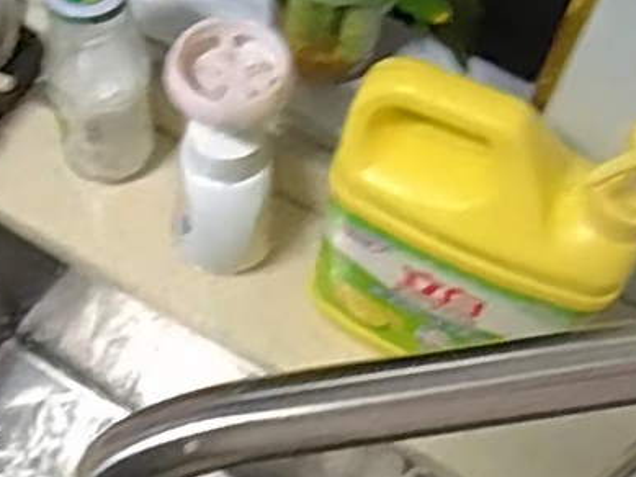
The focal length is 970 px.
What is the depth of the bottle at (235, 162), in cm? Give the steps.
Edge pixels: (240, 17), (204, 271)
True size ~ 15.2 cm
Size in pixels = sqrt((240 - 204)**2 + (271 - 17)**2) = 257 px
Distance from the camera = focal length * true size / size in pixels = 970 * 15.2 / 257 = 57.4 cm
